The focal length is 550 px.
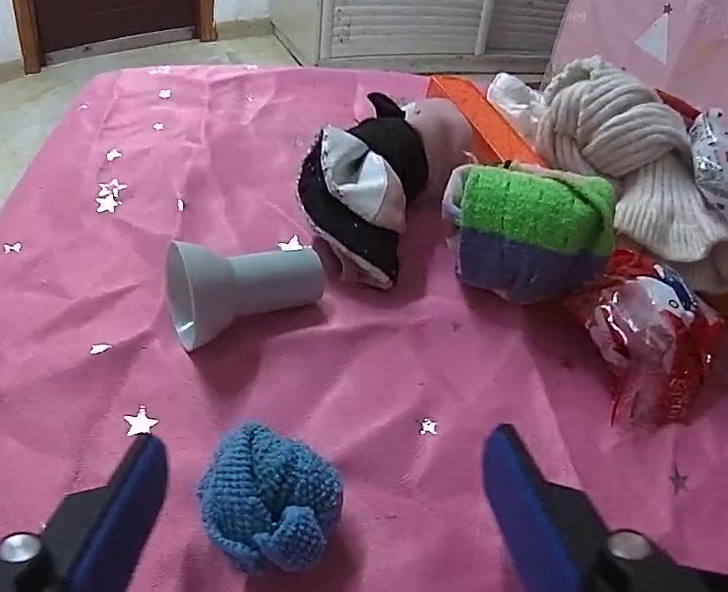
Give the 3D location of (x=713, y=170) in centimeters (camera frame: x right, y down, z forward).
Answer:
(13.7, -4.9, 17.7)

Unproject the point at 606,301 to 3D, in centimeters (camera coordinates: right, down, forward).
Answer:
(8.1, 0.2, 16.9)

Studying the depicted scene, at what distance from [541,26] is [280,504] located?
264.2cm

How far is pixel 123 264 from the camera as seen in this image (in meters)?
0.190

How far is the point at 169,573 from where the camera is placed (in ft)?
0.391

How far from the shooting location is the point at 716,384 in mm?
183

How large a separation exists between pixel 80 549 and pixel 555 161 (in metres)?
0.231

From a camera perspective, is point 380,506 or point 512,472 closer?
point 512,472

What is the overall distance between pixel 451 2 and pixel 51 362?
2.225m

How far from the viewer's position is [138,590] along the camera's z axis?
114mm

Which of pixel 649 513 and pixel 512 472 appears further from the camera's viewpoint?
pixel 649 513

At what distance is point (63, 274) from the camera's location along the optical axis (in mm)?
183

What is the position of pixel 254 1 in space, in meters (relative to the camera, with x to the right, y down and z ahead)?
(-0.486, -1.379, 2.235)

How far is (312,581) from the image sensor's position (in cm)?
12.3

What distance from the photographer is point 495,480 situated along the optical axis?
114 millimetres

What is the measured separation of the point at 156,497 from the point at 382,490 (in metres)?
0.064

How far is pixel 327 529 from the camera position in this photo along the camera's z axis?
0.395 feet

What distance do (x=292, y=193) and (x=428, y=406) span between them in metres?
0.113

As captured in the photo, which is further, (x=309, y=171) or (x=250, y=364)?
(x=309, y=171)

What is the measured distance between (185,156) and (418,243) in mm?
117

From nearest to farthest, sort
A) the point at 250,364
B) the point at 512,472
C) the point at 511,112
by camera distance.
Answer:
the point at 512,472 < the point at 250,364 < the point at 511,112

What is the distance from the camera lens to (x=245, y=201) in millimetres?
222

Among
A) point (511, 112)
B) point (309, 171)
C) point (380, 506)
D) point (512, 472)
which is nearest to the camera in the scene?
point (512, 472)
